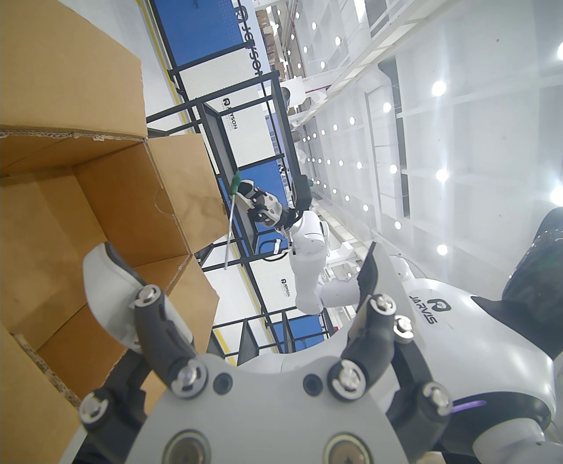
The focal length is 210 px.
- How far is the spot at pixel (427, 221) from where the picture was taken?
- 4633 millimetres
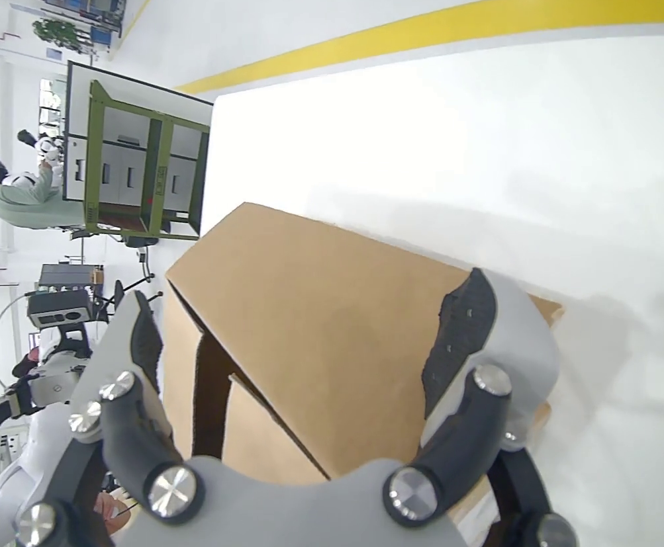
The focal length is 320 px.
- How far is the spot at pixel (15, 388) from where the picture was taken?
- 319 millimetres
